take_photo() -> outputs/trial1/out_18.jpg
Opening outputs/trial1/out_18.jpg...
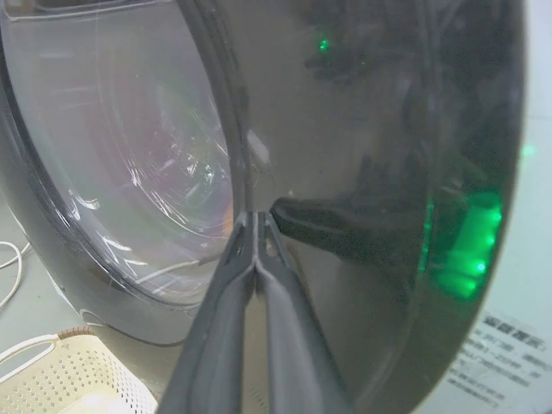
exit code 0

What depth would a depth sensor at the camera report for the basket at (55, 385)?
Approximately 16.0 inches
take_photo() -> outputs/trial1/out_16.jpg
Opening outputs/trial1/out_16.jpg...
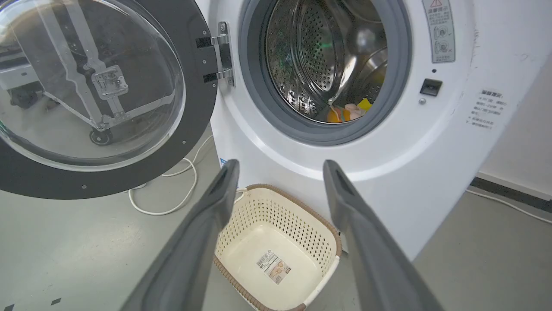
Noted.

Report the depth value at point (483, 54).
Approximately 9.0 inches
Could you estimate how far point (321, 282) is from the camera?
Approximately 14.9 inches
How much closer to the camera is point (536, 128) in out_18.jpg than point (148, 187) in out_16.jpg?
29.1 inches
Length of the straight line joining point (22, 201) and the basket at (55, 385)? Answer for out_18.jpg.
Approximately 12.6 inches
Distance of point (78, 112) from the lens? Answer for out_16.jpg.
Approximately 12.1 inches
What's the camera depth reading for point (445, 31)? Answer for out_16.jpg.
Approximately 9.9 inches
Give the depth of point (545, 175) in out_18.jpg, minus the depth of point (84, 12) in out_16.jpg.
-6.8 inches
